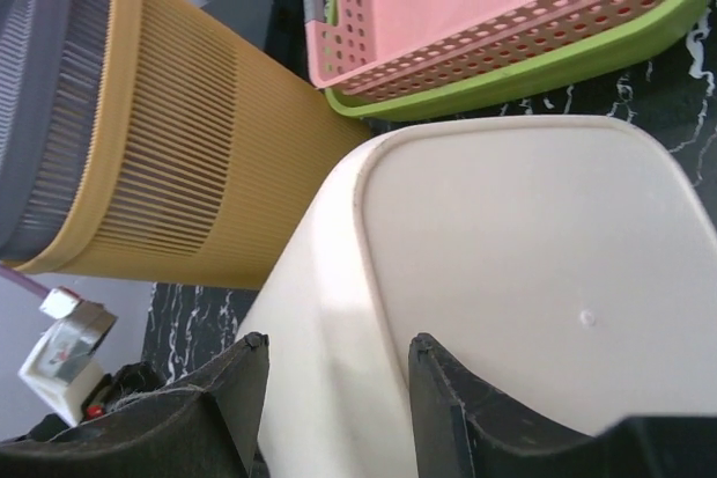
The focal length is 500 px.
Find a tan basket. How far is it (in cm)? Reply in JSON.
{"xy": [221, 139], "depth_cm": 38.7}
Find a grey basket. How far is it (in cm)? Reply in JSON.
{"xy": [30, 81], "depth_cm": 29.1}
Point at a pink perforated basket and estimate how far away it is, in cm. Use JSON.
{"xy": [433, 45], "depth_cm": 38.0}
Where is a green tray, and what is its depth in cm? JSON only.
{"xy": [630, 43], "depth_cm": 33.6}
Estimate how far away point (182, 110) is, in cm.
35.7
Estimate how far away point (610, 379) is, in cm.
17.8
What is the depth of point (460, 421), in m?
0.080
